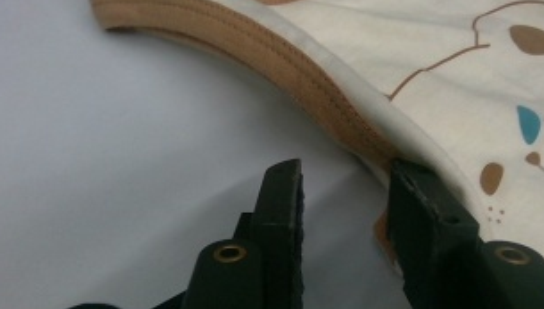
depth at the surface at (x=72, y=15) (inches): 6.3
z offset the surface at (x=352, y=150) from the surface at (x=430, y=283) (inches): 1.6
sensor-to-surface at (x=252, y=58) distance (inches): 4.5
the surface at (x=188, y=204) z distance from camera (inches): 4.8
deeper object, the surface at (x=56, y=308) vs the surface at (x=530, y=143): surface at (x=530, y=143)
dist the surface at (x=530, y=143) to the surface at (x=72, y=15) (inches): 7.2
